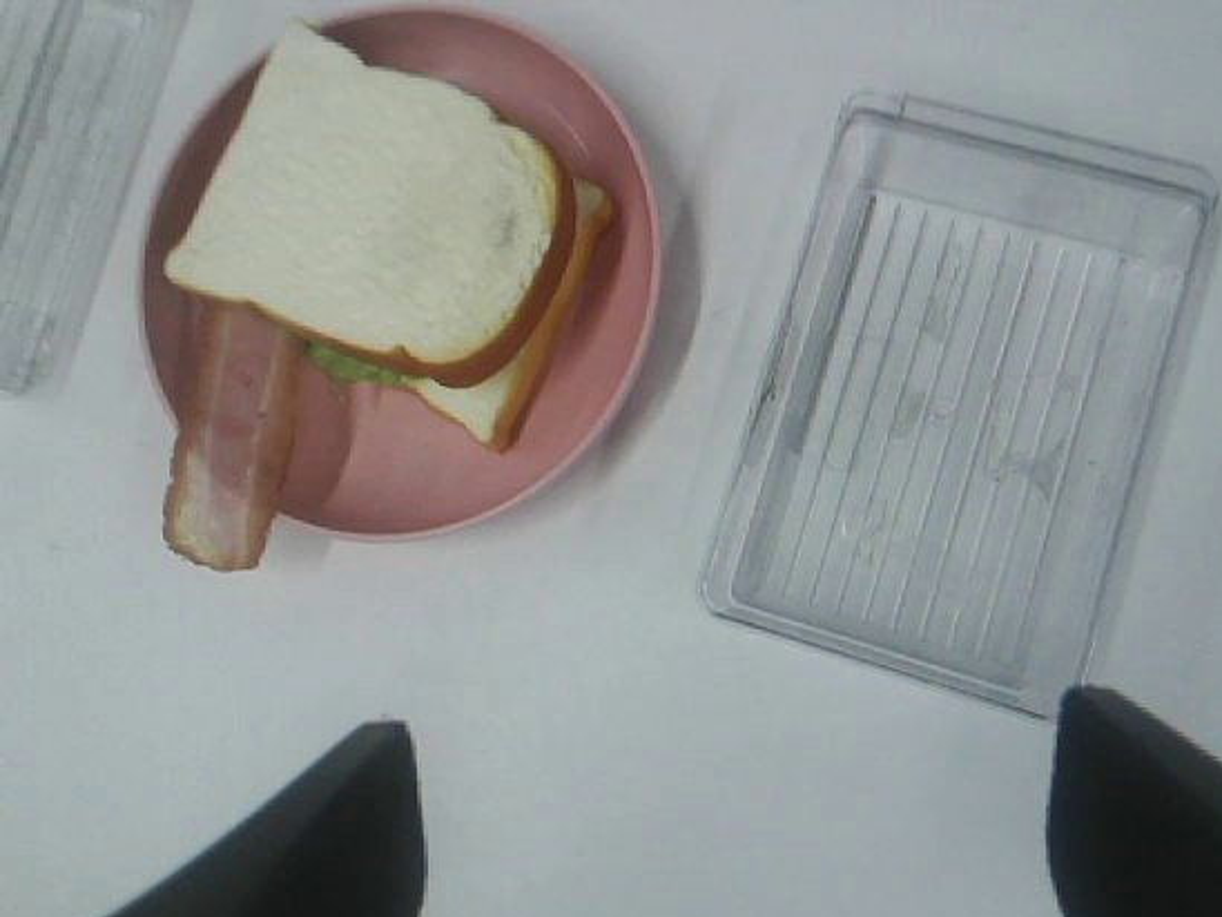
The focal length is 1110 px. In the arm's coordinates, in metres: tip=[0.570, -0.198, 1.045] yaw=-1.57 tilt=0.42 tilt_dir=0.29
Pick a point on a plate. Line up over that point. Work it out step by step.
Plate: pixel (384, 469)
Where the gripper would land: (793, 603)
Offset right in the image ≈ -0.161 m
Offset up in the image ≈ 0.051 m
Image right, in the arm's axes = (cos(yaw), sin(yaw)) = (cos(-1.57), sin(-1.57)) = (0.001, -1.000)
Image up, in the arm's axes = (-sin(yaw), cos(yaw)) = (1.000, 0.001)
Move = offset right × image right + offset up × image up = -0.161 × (0.001, -1.000) + 0.051 × (1.000, 0.001) = (0.051, 0.161) m
Goal = tip + move = (0.570, -0.198) + (0.051, 0.161) = (0.621, -0.037) m
Distance to move = √(0.051² + 0.161²) = 0.169 m
Lined up before the move (within 0.02 m)? 0.169 ≥ 0.02, so no
